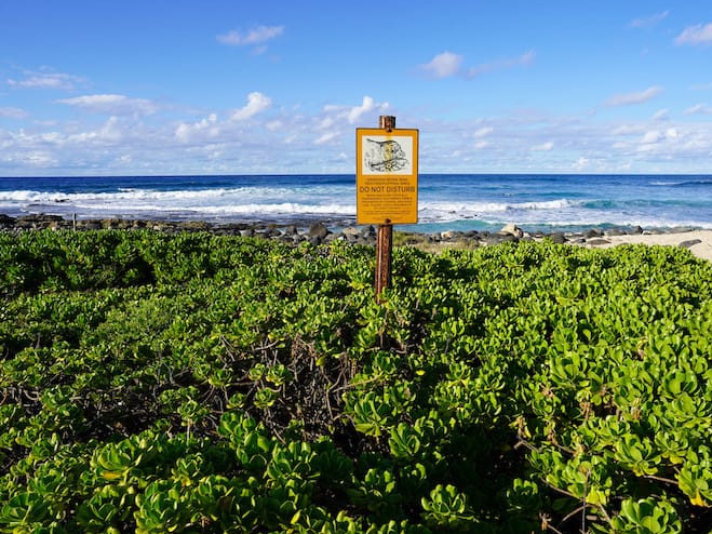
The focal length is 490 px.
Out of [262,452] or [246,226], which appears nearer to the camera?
[262,452]

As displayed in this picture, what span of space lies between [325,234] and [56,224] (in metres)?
14.5

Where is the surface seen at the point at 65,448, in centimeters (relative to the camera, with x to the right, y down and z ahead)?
(-133, 83, 234)

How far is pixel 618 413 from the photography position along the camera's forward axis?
252 cm

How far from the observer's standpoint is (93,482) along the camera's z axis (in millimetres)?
1852

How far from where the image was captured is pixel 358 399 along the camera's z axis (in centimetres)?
250

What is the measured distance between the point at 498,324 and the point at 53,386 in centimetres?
312

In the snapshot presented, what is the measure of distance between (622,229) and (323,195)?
32.9m

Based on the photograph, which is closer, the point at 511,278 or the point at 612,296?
the point at 612,296

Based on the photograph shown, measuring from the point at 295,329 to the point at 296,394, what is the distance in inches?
17.4

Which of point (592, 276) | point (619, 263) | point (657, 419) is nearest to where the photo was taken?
point (657, 419)

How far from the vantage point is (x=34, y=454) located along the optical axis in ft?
7.68

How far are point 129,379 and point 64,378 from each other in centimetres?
56

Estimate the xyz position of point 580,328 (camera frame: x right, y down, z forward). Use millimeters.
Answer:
(1583, 429, 3407)

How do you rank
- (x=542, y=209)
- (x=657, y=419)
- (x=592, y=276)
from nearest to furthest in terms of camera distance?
(x=657, y=419)
(x=592, y=276)
(x=542, y=209)

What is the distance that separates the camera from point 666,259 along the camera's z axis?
6.14 m

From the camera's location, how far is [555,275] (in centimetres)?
502

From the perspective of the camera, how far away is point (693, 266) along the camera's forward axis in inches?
228

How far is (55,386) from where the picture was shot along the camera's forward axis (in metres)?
3.32

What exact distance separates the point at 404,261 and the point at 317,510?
167 inches

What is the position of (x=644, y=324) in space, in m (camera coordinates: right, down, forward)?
(1.93, 0.39, 3.22)

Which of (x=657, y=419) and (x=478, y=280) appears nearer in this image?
(x=657, y=419)

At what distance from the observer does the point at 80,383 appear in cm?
321
